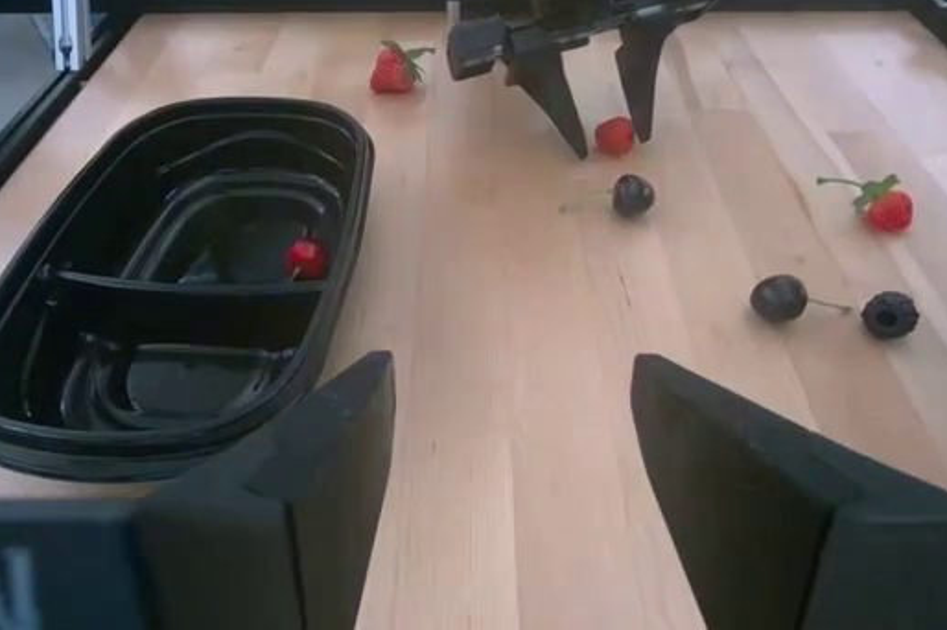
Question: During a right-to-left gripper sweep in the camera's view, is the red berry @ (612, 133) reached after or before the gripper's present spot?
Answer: before

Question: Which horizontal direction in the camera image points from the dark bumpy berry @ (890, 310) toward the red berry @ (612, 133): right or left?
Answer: left

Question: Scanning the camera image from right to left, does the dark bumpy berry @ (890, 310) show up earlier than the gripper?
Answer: yes

